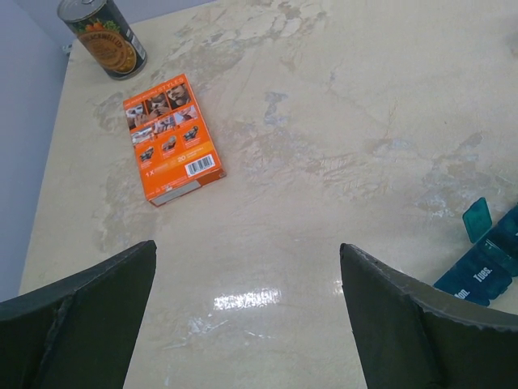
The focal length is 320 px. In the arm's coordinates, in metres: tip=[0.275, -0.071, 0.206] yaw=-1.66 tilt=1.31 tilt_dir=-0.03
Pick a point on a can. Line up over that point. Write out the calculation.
Can: at (104, 36)
Going straight down, the gripper lands at: (295, 304)
Error right in the image ≈ -0.243 m
Error up in the image ≈ 0.355 m
Image right, in the arm's axes = (cos(yaw), sin(yaw)) = (cos(-1.66), sin(-1.66)) = (-0.089, -0.996)
Image up, in the arm's axes = (-sin(yaw), cos(yaw)) = (0.996, -0.089)
Move = error right * image right + error up * image up = -0.243 * (-0.089, -0.996) + 0.355 * (0.996, -0.089) = (0.375, 0.210) m
Target = tip + move = (0.275, -0.071) + (0.375, 0.210) = (0.650, 0.139) m
Length of the move = sqrt(0.375^2 + 0.210^2) = 0.430 m
Already lined up (within 0.02 m)? 0.430 >= 0.02, so no
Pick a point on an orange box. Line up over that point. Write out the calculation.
Orange box: at (171, 138)
Going straight down, the gripper lands at: (295, 304)
Error right in the image ≈ -0.146 m
Error up in the image ≈ 0.204 m
Image right, in the arm's axes = (cos(yaw), sin(yaw)) = (cos(-1.66), sin(-1.66)) = (-0.089, -0.996)
Image up, in the arm's axes = (-sin(yaw), cos(yaw)) = (0.996, -0.089)
Move = error right * image right + error up * image up = -0.146 * (-0.089, -0.996) + 0.204 * (0.996, -0.089) = (0.216, 0.127) m
Target = tip + move = (0.275, -0.071) + (0.216, 0.127) = (0.491, 0.056) m
Length of the move = sqrt(0.216^2 + 0.127^2) = 0.251 m
Already lined up (within 0.02 m)? 0.251 >= 0.02, so no
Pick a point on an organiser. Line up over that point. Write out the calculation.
Organiser: at (486, 259)
Going straight down, the gripper lands at: (295, 304)
Error right in the image ≈ 0.177 m
Error up in the image ≈ 0.029 m
Image right, in the arm's axes = (cos(yaw), sin(yaw)) = (cos(-1.66), sin(-1.66)) = (-0.089, -0.996)
Image up, in the arm's axes = (-sin(yaw), cos(yaw)) = (0.996, -0.089)
Move = error right * image right + error up * image up = 0.177 * (-0.089, -0.996) + 0.029 * (0.996, -0.089) = (0.013, -0.179) m
Target = tip + move = (0.275, -0.071) + (0.013, -0.179) = (0.288, -0.250) m
Length of the move = sqrt(0.013^2 + (-0.179)^2) = 0.179 m
Already lined up (within 0.02 m)? 0.179 >= 0.02, so no
